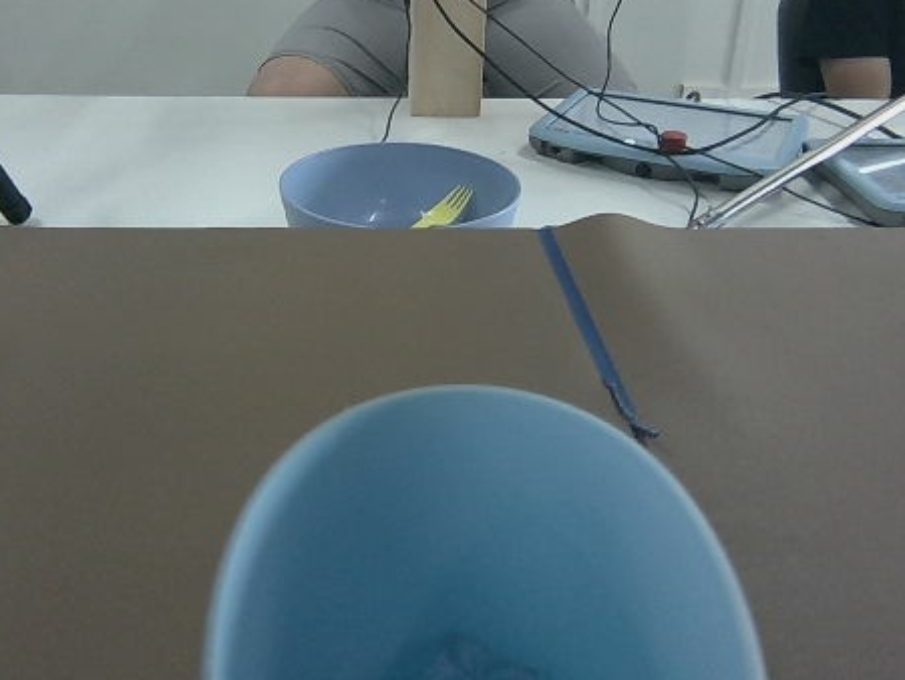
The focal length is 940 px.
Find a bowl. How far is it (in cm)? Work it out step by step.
Location: (367, 184)
Opposite edges: (280, 186), (519, 186)
Apparent span = 519 - 280 = 239 px
True span: about 19.6 cm
Depth = focal length * true span / apparent span = 940 * 19.6 / 239 = 77.1 cm
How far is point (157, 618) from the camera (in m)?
0.341
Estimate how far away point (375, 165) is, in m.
0.832
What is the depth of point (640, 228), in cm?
65.7
